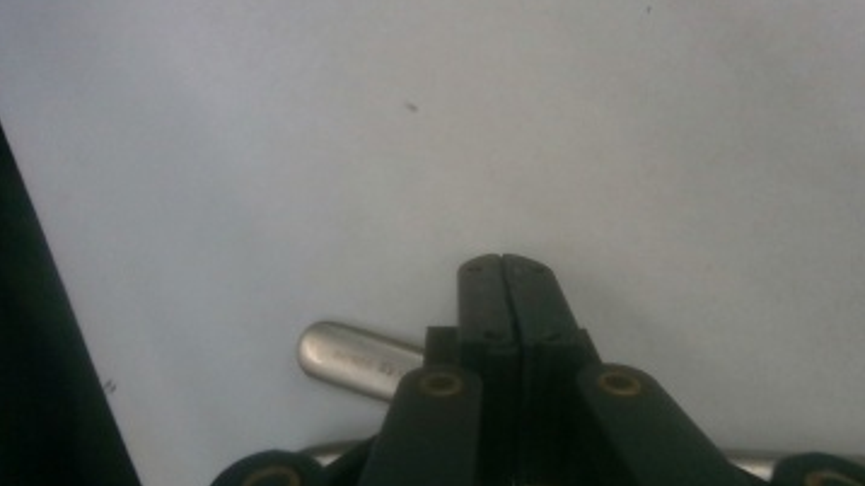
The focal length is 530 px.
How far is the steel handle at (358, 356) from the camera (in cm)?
11.0
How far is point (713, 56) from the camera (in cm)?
11.7
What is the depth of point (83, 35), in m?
0.144
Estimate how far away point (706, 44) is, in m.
0.117
